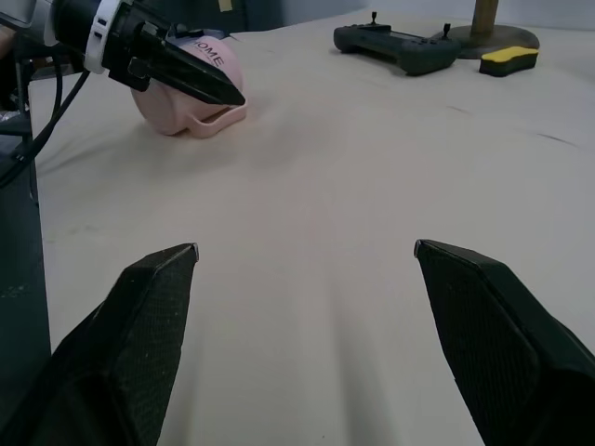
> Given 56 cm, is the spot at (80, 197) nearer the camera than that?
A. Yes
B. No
A
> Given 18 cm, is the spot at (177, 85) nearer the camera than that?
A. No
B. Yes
A
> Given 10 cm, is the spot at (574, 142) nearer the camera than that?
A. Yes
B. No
B
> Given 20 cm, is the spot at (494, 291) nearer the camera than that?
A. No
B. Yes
B
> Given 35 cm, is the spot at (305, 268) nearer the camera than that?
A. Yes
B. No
A
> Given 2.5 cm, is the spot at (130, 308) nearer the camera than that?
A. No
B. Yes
A
